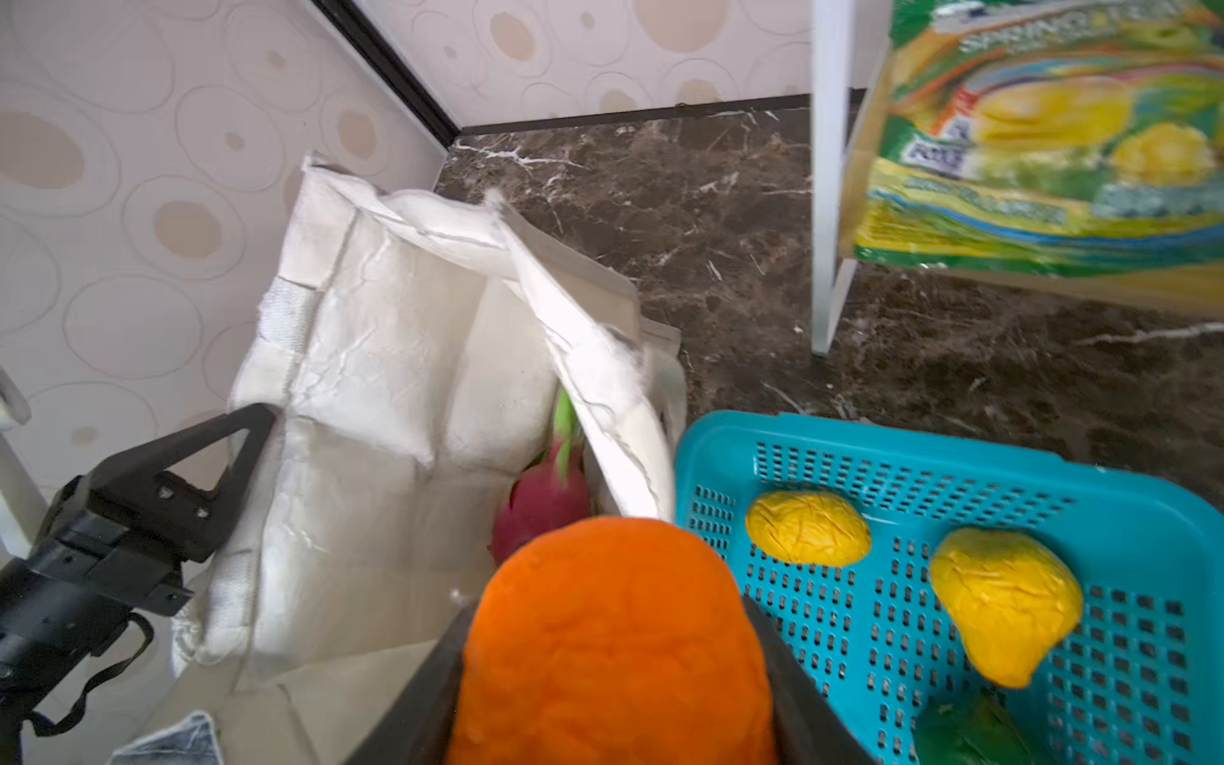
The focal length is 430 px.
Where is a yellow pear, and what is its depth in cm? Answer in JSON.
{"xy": [1009, 593], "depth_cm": 24.4}
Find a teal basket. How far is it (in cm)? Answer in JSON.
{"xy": [1094, 715], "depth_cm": 23.3}
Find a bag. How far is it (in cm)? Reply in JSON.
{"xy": [431, 312], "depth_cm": 32.7}
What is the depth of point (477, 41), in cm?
56.8
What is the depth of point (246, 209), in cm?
52.4
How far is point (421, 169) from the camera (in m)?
0.725
